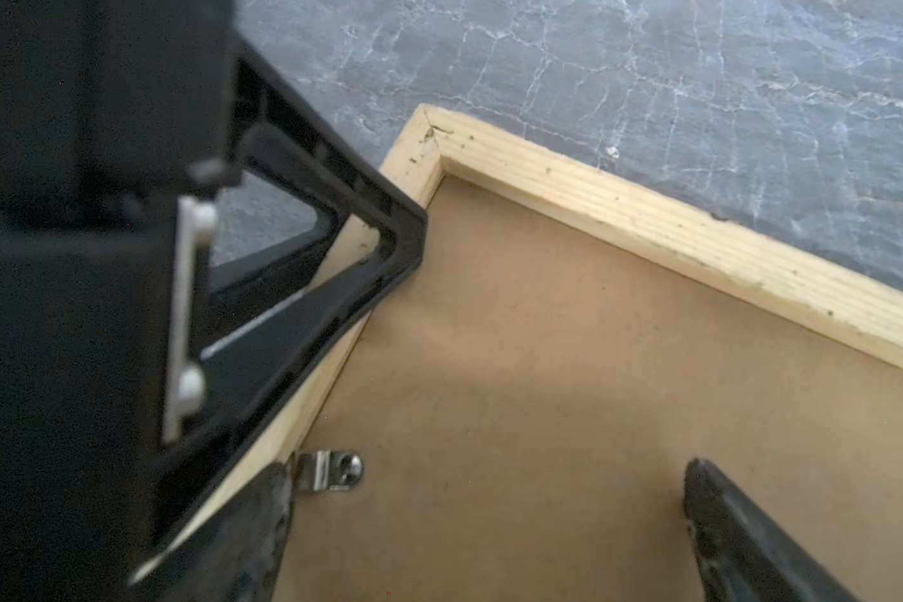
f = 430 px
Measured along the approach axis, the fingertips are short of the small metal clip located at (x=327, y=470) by 0.9 cm.
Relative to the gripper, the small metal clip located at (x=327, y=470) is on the left.
